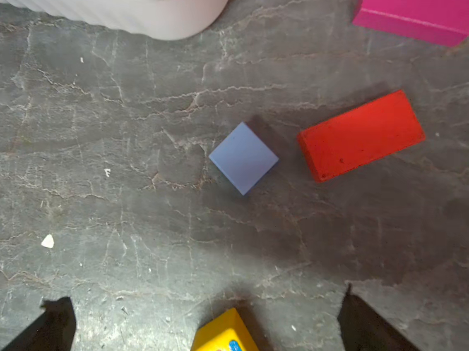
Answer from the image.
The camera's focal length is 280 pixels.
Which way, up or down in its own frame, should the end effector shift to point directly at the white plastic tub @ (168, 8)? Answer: up
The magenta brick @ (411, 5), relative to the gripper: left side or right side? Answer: right
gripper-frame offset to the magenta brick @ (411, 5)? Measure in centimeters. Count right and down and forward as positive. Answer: [12.0, -9.0, 12.0]
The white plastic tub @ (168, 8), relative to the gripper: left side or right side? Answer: left
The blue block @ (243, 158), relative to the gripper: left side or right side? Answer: right
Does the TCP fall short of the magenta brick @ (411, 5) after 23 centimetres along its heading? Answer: no
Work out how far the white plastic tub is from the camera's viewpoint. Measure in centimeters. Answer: 14.6
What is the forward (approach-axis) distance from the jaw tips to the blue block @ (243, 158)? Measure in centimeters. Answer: 8.4
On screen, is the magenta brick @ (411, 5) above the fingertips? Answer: yes
